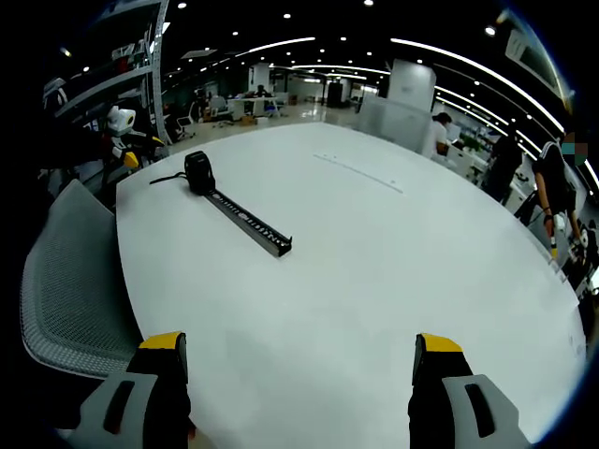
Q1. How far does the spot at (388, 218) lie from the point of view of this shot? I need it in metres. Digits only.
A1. 0.364

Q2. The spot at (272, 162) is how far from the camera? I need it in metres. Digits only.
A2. 0.513

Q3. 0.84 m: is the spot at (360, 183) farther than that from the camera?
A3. No

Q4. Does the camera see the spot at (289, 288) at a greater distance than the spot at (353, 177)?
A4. No

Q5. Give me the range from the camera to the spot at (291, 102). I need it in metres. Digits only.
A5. 4.885

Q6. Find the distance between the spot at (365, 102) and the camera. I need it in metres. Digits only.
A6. 0.956

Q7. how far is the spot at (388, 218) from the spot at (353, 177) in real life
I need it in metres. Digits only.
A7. 0.174

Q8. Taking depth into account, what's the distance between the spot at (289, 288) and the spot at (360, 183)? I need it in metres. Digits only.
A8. 0.340

